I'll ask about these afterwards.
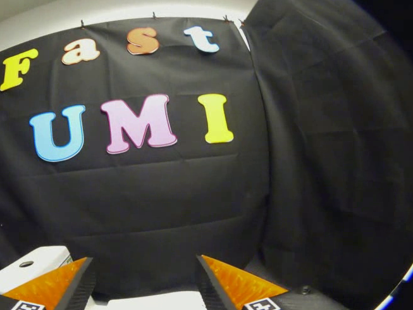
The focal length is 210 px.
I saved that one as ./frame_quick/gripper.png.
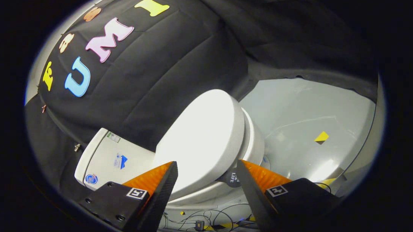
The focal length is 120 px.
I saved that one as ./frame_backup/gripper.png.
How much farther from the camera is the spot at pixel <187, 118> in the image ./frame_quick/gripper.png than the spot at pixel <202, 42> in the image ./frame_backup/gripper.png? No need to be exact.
383mm.

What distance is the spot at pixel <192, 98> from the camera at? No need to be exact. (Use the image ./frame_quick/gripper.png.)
1087mm.

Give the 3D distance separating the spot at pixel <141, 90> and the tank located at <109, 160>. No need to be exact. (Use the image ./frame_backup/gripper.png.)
562mm.

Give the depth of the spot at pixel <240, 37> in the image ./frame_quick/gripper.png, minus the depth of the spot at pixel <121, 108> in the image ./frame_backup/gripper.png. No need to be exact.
554mm.

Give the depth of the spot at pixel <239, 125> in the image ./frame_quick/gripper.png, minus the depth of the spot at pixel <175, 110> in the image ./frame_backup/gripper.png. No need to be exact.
274mm.

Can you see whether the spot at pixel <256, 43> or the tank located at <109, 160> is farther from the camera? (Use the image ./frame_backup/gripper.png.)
The spot at pixel <256, 43>.

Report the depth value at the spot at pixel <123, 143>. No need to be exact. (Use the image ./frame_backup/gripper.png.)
415mm.

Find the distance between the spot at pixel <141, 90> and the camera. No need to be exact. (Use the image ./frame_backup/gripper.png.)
716mm.

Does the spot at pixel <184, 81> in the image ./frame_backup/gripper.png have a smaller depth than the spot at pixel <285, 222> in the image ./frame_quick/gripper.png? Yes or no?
Yes.

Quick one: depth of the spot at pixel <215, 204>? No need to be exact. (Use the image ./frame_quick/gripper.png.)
1011mm.

